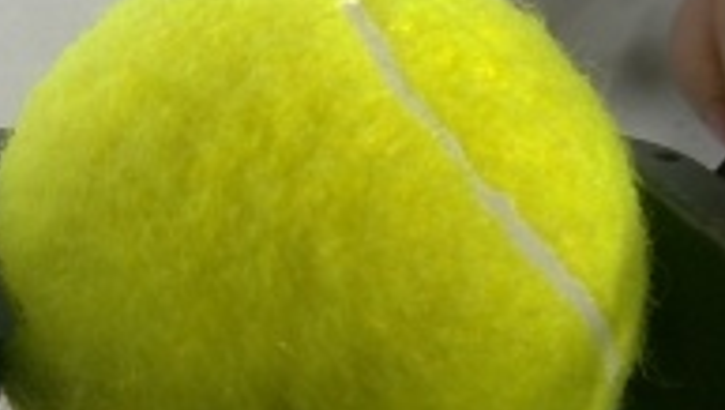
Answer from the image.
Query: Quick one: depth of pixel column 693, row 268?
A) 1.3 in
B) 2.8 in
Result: B
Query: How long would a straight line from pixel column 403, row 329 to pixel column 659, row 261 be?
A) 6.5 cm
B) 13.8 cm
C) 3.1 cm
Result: C
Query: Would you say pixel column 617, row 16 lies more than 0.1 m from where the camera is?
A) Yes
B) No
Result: A
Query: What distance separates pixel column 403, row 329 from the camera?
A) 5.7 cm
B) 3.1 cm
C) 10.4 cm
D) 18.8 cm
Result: A
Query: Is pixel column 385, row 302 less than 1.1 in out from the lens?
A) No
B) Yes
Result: A
